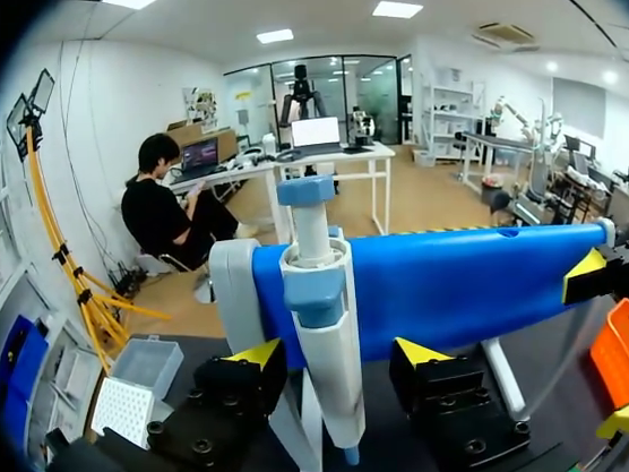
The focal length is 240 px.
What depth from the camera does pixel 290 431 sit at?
0.14 m

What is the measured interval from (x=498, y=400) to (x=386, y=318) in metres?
0.30

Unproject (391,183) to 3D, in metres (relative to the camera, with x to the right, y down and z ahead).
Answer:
(1.014, -0.701, 3.023)

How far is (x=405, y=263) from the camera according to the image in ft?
0.33

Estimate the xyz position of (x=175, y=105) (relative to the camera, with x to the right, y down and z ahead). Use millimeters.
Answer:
(-2144, -1996, 2821)

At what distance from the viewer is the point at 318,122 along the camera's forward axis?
168.8 cm

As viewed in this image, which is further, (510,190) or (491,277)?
(510,190)

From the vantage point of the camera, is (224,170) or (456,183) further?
(456,183)

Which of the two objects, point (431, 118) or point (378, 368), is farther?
point (431, 118)

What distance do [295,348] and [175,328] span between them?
5.484 feet

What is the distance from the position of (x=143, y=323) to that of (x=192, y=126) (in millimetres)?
2778

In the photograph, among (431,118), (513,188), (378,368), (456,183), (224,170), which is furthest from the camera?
(431,118)

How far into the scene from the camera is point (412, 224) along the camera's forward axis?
2092 mm

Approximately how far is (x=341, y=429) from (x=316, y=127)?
1853mm

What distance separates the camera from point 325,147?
1670 millimetres

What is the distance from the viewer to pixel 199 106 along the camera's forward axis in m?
3.51

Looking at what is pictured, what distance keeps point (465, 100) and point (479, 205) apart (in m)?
2.58

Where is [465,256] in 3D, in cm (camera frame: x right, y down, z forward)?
(7.1, 0.9, 9.7)

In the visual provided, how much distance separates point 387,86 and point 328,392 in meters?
5.95

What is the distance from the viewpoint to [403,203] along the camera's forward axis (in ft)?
8.19

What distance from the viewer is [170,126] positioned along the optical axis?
8.730ft

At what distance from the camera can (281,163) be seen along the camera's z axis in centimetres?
148.4

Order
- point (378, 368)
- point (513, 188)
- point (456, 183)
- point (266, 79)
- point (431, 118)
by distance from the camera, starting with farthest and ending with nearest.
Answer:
point (266, 79)
point (431, 118)
point (456, 183)
point (513, 188)
point (378, 368)
